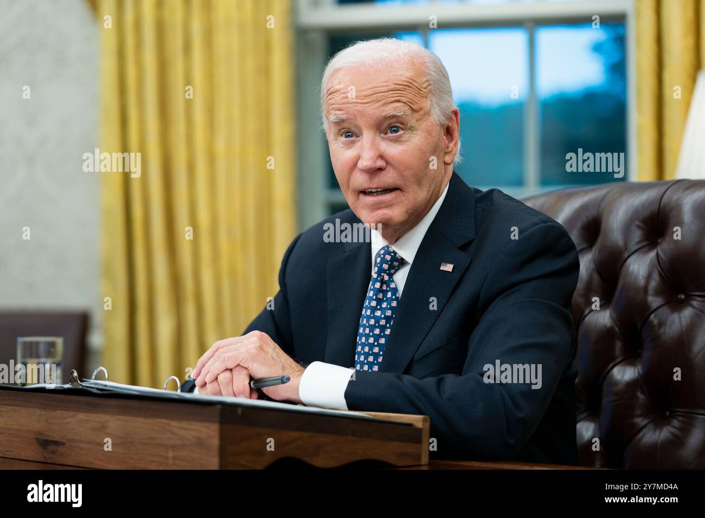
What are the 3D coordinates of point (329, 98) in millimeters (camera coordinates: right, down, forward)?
(-49, -342, 1775)

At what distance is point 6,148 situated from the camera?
3922mm

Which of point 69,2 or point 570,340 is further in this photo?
point 69,2

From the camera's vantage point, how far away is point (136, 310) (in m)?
3.63

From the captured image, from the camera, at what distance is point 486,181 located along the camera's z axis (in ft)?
12.1

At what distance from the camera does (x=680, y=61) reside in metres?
3.02

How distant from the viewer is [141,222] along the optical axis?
3.59m

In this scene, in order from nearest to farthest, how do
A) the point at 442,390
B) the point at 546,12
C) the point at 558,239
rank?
the point at 442,390 → the point at 558,239 → the point at 546,12

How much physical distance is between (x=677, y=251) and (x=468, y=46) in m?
2.08

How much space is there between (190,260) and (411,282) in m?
2.04

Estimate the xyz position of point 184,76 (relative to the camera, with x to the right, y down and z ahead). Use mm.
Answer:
(-720, -782, 3582)

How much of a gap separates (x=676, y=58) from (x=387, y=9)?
4.02ft

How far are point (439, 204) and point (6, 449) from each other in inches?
38.7

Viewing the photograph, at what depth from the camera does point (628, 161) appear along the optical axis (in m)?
3.46

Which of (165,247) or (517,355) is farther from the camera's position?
(165,247)

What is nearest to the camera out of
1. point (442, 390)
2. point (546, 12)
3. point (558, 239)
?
point (442, 390)

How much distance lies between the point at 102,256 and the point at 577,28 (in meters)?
2.27

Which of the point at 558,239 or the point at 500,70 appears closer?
the point at 558,239

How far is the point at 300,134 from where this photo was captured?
375 cm

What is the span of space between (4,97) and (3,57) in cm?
19

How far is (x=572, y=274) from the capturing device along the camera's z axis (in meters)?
1.61

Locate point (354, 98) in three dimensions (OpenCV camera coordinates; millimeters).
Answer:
(5, -327, 1701)

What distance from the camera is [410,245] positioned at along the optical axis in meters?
1.77
